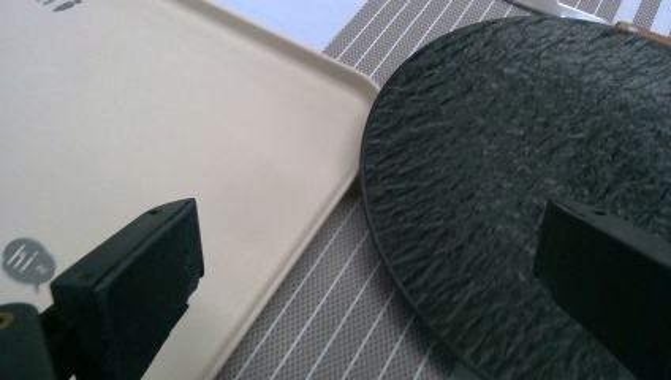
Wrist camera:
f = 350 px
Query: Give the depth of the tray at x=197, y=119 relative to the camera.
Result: 0.202 metres.
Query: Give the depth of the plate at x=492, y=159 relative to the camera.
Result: 0.178 metres.
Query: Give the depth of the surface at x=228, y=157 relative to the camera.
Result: 0.191 metres.
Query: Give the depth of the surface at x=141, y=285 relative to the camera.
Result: 0.066 metres.
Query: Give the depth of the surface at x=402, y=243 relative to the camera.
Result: 0.150 metres.
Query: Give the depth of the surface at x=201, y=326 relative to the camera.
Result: 0.155 metres.
